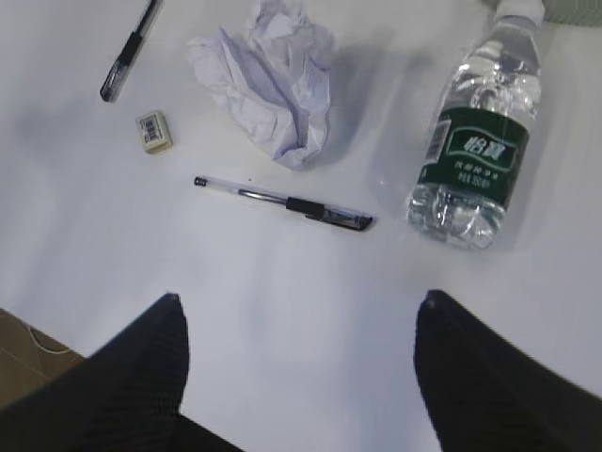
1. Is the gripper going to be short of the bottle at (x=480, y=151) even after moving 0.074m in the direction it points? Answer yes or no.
yes
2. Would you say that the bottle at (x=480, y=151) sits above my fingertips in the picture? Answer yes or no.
Yes.
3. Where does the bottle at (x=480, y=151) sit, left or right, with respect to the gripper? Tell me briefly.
To line up with the bottle at (x=480, y=151), the gripper must shift right.
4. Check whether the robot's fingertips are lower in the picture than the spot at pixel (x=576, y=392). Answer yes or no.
No.
